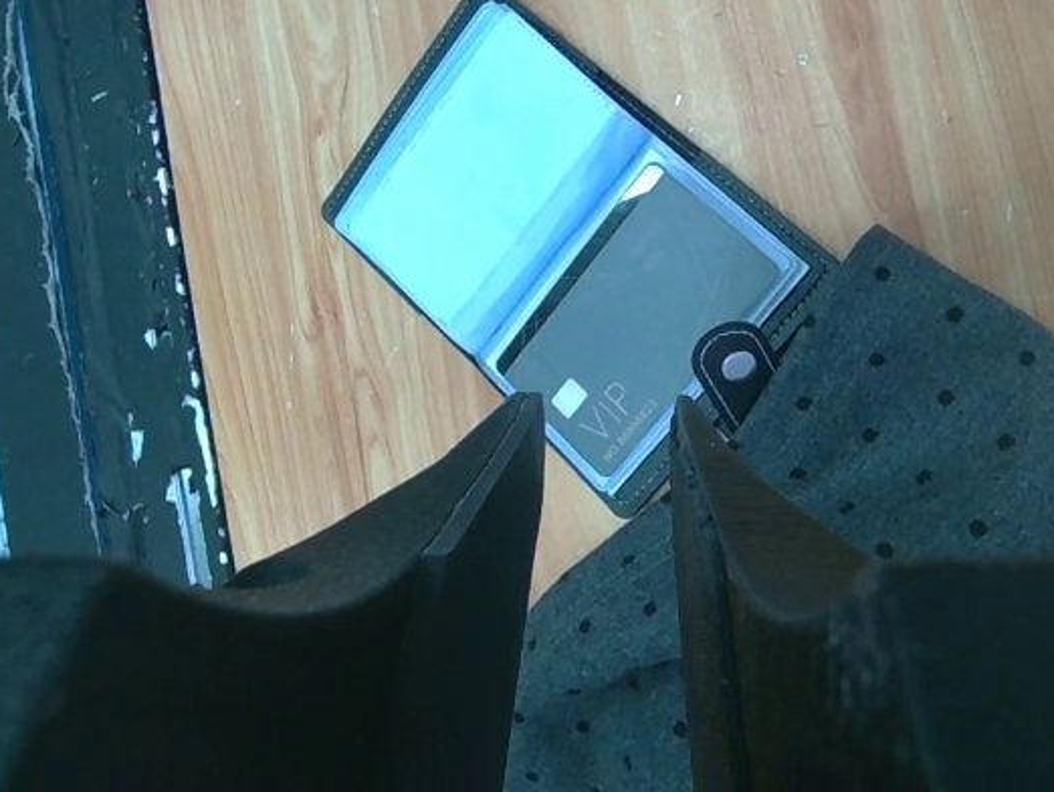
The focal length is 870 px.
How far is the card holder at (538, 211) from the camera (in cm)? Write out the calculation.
True size ≈ 10.0 cm
Edges: (468, 355), (663, 120)
Apparent size = √((663 − 468)² + (355 − 120)²) = 305 px
Distance from the camera = focal length × true size / apparent size = 870 × 10.0 / 305 = 28.5 cm
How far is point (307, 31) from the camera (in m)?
0.32
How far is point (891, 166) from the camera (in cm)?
25.3
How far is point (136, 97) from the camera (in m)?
0.35
